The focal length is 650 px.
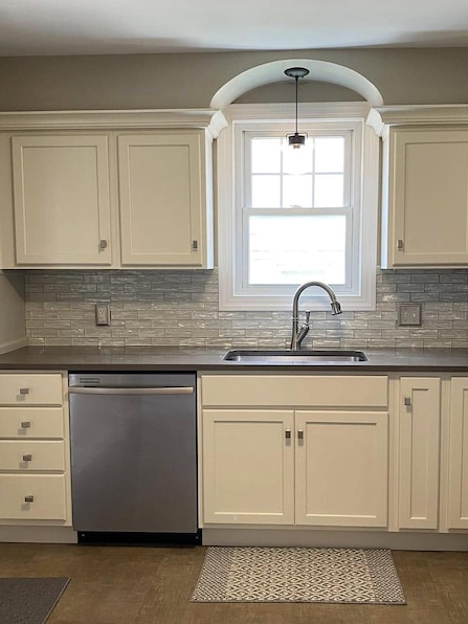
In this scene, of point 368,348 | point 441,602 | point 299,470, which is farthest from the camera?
point 368,348

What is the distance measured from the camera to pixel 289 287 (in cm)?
366

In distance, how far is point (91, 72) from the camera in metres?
3.38

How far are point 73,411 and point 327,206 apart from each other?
1.74m

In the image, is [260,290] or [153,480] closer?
[153,480]

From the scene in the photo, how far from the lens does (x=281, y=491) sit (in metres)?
3.02

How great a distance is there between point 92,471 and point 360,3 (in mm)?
2381

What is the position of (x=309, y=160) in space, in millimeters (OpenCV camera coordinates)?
(421, -840, 3652)

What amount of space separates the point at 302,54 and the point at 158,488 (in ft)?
7.31

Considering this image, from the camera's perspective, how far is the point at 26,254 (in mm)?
3425

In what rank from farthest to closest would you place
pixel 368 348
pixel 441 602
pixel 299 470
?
1. pixel 368 348
2. pixel 299 470
3. pixel 441 602

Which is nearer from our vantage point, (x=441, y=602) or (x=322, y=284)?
(x=441, y=602)

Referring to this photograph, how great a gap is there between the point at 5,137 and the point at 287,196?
1494 millimetres

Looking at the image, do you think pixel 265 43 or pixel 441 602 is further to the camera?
pixel 265 43

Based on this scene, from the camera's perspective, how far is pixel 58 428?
123 inches

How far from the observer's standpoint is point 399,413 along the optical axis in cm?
295

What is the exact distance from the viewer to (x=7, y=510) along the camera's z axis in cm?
317

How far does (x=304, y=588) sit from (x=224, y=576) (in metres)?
0.36

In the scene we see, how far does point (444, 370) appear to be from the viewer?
9.49ft

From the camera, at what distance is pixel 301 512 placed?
3018 mm

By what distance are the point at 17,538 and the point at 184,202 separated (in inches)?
73.4

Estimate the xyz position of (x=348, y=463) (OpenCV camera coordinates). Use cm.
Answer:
(53, 70, 299)

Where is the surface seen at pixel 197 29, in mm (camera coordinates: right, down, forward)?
(-162, -1272, 3018)
